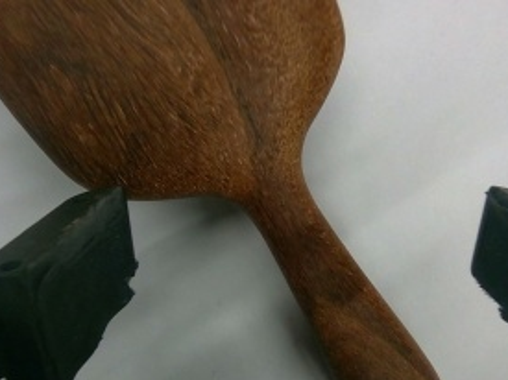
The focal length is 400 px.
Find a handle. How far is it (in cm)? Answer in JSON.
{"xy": [381, 368], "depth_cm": 9.9}
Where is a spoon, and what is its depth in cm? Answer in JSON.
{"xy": [163, 93], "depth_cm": 7.8}
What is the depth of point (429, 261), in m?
0.146
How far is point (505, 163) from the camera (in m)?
0.150
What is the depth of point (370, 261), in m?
0.141
